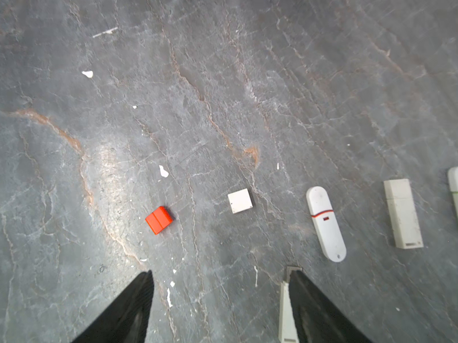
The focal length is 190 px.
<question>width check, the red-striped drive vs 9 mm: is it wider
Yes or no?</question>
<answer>yes</answer>
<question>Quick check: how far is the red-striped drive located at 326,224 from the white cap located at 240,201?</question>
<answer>approx 75 mm</answer>
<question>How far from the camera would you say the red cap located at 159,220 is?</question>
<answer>I'd say 160 mm.</answer>
